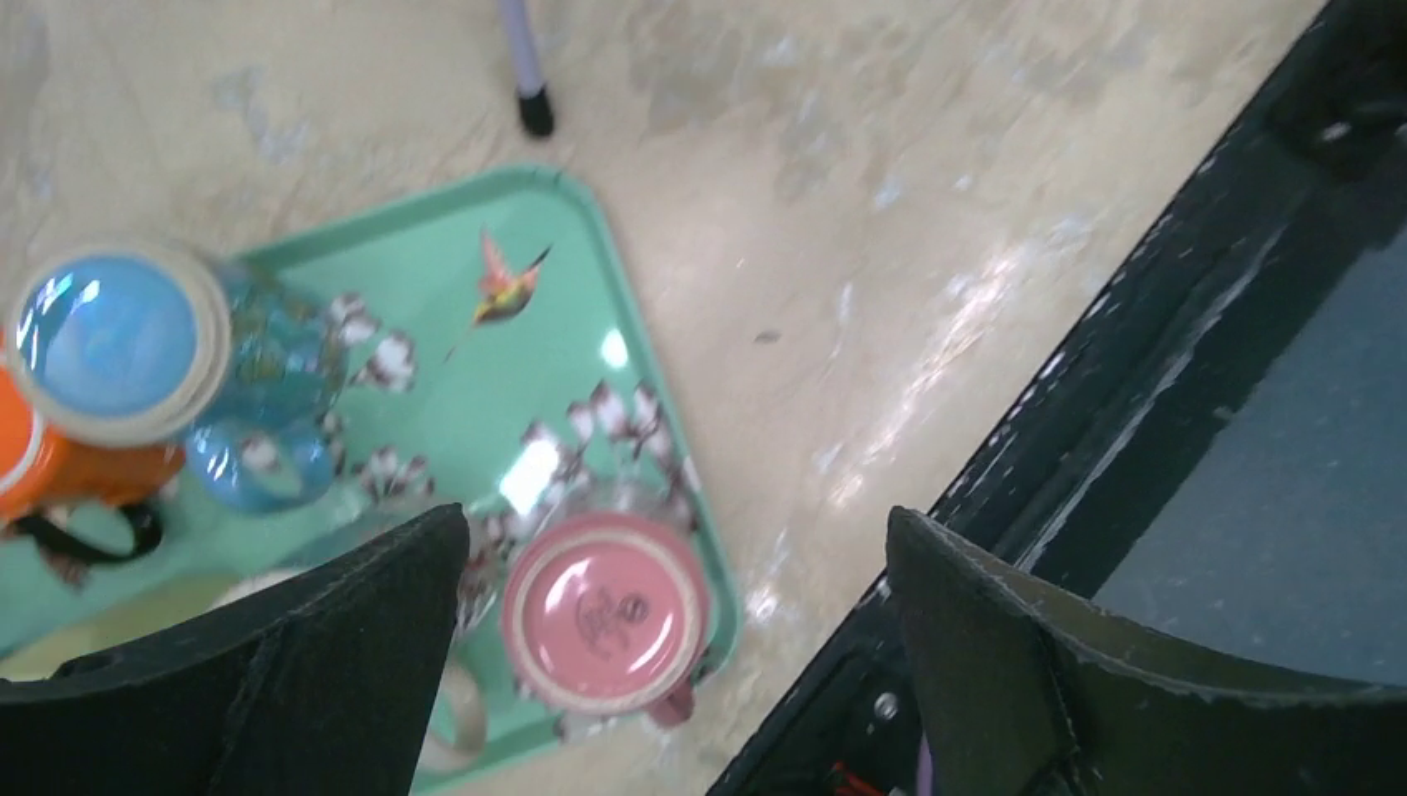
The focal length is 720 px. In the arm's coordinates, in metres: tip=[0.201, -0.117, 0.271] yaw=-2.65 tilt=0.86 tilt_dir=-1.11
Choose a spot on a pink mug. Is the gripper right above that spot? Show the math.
Pink mug: at (603, 621)
Spot straight below the gripper: (673, 453)
Error right in the picture: about -0.029 m
Error up in the picture: about -0.062 m
Picture right, in the arm's axes = (cos(yaw), sin(yaw)) = (cos(-2.65), sin(-2.65)) = (-0.882, -0.472)
Picture up, in the arm's axes = (-sin(yaw), cos(yaw)) = (0.472, -0.882)
Move = error right * picture right + error up * picture up = -0.029 * (-0.882, -0.472) + (-0.062) * (0.472, -0.882) = (-0.004, 0.068) m
Target = tip + move = (0.201, -0.117) + (-0.004, 0.068) = (0.197, -0.049) m
Length of the move = sqrt((-0.004)^2 + 0.068^2) = 0.068 m
Lined up (within 0.02 m)? 0.068 >= 0.02, so no
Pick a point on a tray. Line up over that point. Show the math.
Tray: at (472, 427)
Spot straight below the gripper: (673, 453)
Error right in the picture: about -0.111 m
Error up in the picture: about 0.014 m
Picture right, in the arm's axes = (cos(yaw), sin(yaw)) = (cos(-2.65), sin(-2.65)) = (-0.882, -0.472)
Picture up, in the arm's axes = (-sin(yaw), cos(yaw)) = (0.472, -0.882)
Move = error right * picture right + error up * picture up = -0.111 * (-0.882, -0.472) + 0.014 * (0.472, -0.882) = (0.105, 0.040) m
Target = tip + move = (0.201, -0.117) + (0.105, 0.040) = (0.306, -0.077) m
Length of the move = sqrt(0.105^2 + 0.040^2) = 0.112 m
Lined up before the move (within 0.02 m)? 0.112 >= 0.02, so no
